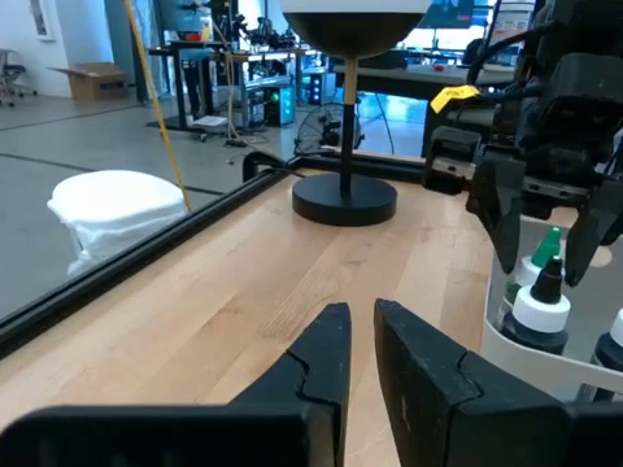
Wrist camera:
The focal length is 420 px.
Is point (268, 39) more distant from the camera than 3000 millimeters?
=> Yep.
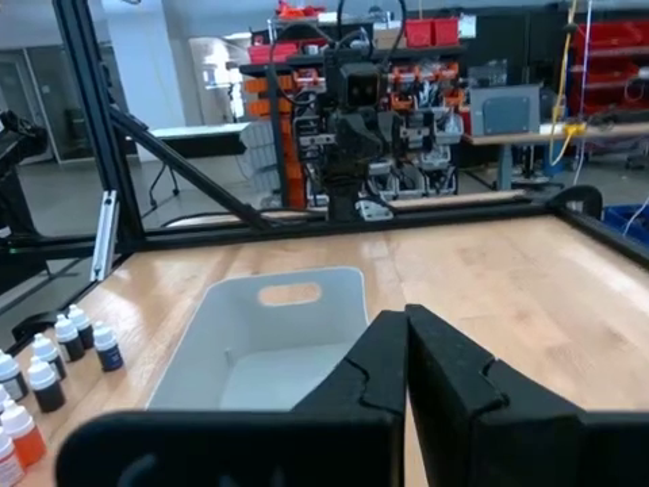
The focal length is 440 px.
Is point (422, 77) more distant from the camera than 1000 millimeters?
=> Yep.
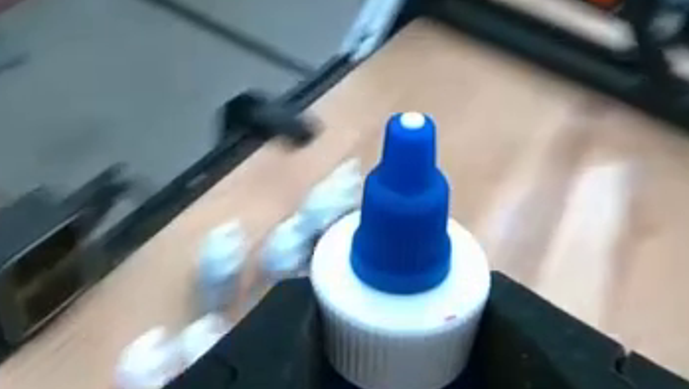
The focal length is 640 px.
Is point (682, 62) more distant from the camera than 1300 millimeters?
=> Nope.
